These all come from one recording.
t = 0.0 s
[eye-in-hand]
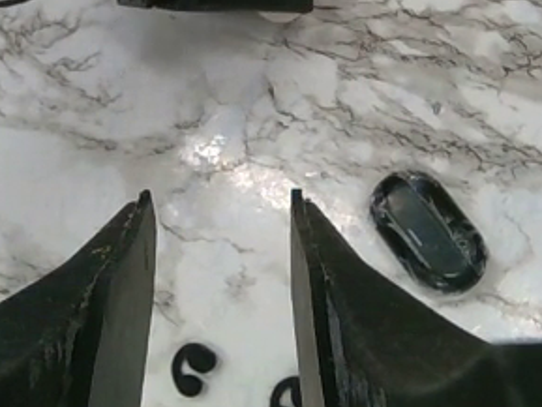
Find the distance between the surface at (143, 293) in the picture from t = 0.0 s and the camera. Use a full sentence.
The surface at (143, 293) in the picture from t = 0.0 s lies at roughly 13.7 centimeters from the camera.
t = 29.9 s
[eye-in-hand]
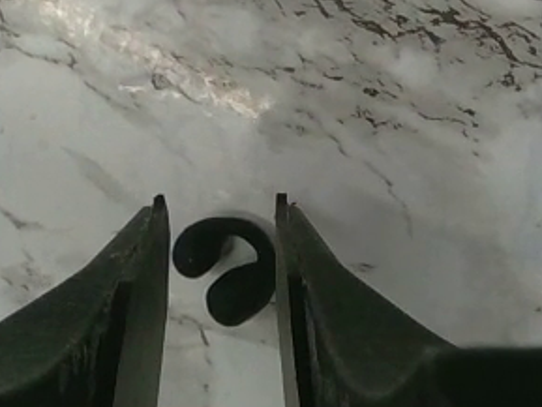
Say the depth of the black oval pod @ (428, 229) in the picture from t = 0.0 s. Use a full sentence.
Seen from the camera, the black oval pod @ (428, 229) in the picture from t = 0.0 s lies at a depth of 36.1 centimeters.
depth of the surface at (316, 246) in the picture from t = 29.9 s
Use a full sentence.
The surface at (316, 246) in the picture from t = 29.9 s is at a depth of 11.7 centimeters.
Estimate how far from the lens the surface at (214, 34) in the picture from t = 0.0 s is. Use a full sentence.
The surface at (214, 34) in the picture from t = 0.0 s appears at a camera distance of 42.8 centimeters.
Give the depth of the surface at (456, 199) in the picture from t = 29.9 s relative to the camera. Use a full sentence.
Along the camera's viewing axis, the surface at (456, 199) in the picture from t = 29.9 s is 16.9 centimeters out.
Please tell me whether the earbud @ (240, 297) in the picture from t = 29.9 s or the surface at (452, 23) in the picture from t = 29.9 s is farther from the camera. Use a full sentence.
Between the surface at (452, 23) in the picture from t = 29.9 s and the earbud @ (240, 297) in the picture from t = 29.9 s, the one that lies farther from the camera is the earbud @ (240, 297) in the picture from t = 29.9 s.
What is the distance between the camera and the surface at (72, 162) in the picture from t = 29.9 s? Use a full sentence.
Looking through the camera, the surface at (72, 162) in the picture from t = 29.9 s is about 19.2 centimeters away.
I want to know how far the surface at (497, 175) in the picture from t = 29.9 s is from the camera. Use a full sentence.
Seen from the camera, the surface at (497, 175) in the picture from t = 29.9 s lies at a depth of 16.5 centimeters.
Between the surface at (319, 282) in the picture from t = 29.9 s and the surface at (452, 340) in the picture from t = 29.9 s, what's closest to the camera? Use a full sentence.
Between the surface at (319, 282) in the picture from t = 29.9 s and the surface at (452, 340) in the picture from t = 29.9 s, the one closer to the camera is the surface at (319, 282) in the picture from t = 29.9 s.
